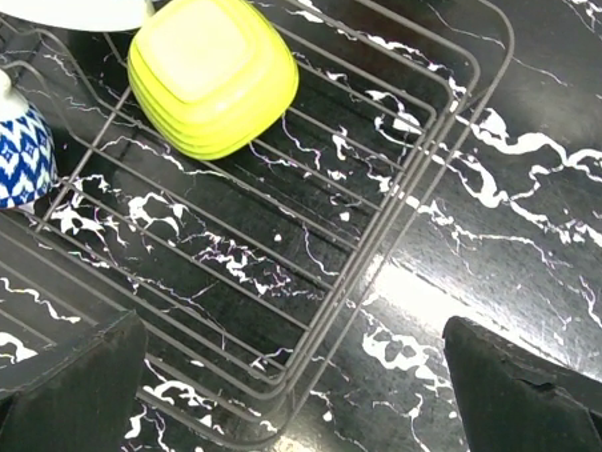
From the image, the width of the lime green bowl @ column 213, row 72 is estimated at 0.10 m.
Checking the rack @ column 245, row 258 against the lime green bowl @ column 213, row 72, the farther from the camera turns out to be the rack.
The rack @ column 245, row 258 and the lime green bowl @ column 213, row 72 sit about 0.12 m from each other.
